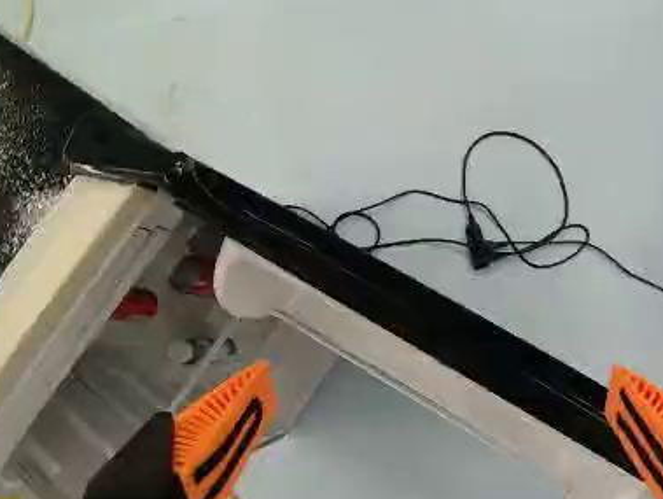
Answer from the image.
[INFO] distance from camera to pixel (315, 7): 1.38 m
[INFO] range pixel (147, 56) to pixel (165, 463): 1.62 m
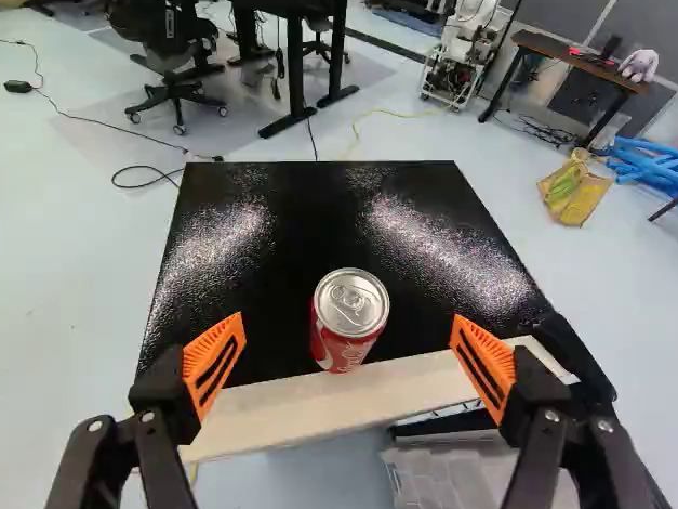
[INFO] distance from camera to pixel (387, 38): 3.51 m
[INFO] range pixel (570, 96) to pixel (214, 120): 3.19 m
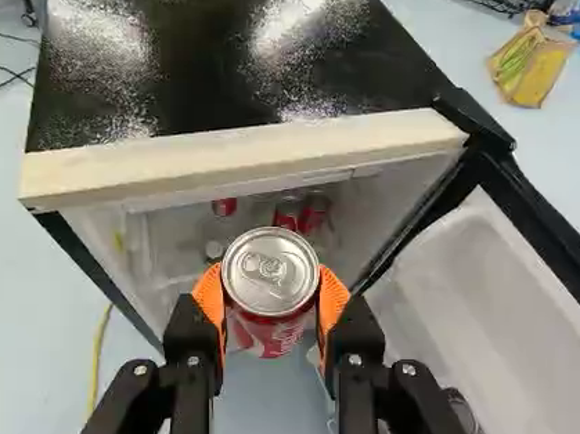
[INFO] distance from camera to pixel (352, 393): 0.11 m
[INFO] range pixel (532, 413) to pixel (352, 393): 0.39 m
